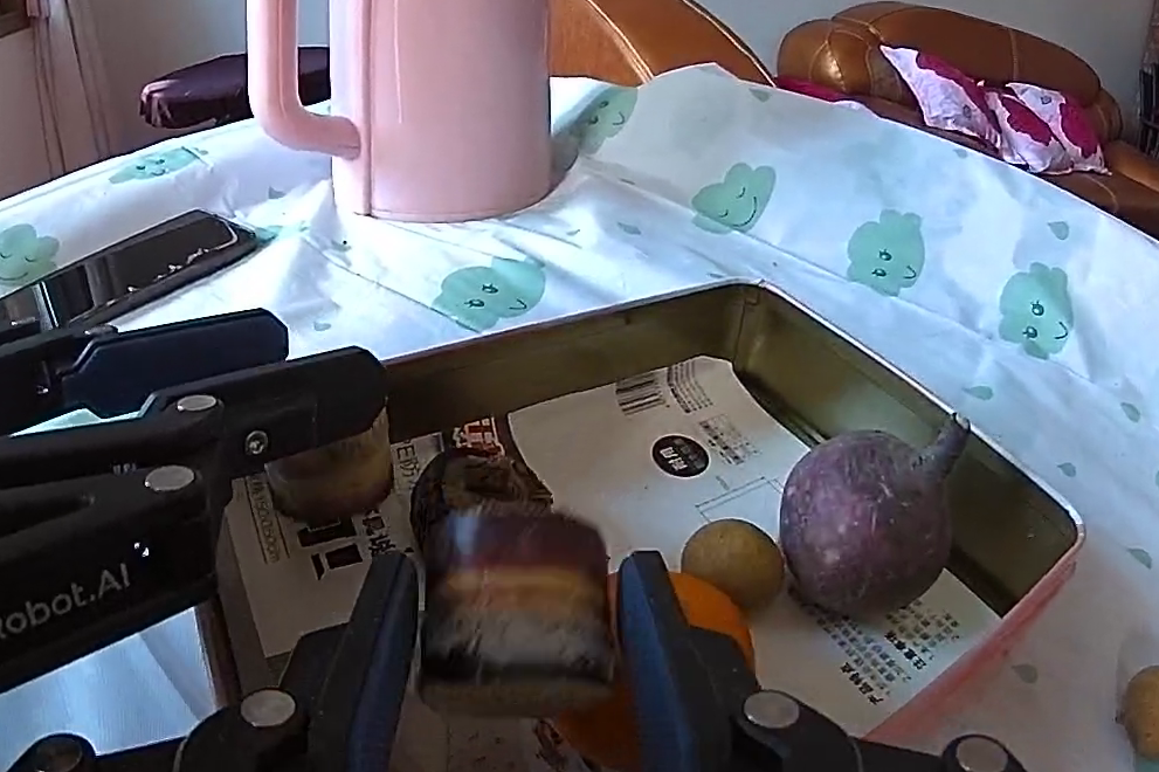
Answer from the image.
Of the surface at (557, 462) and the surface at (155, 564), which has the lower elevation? The surface at (557, 462) is lower.
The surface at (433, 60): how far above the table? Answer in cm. Its height is 8.2 cm.
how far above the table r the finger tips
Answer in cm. The tips are 4.9 cm up.
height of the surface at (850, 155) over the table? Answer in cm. It's 4.2 cm up.
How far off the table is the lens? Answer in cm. The camera is at 15.6 cm.
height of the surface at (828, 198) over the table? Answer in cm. Its height is 2.1 cm.
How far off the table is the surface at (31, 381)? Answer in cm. It's 7.4 cm up.
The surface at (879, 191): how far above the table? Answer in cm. Its height is 3.0 cm.
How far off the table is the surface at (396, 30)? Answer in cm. It's 9.9 cm up.
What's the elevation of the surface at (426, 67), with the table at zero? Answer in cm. Its height is 7.8 cm.
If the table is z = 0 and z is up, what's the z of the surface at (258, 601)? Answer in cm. It's 0.0 cm up.
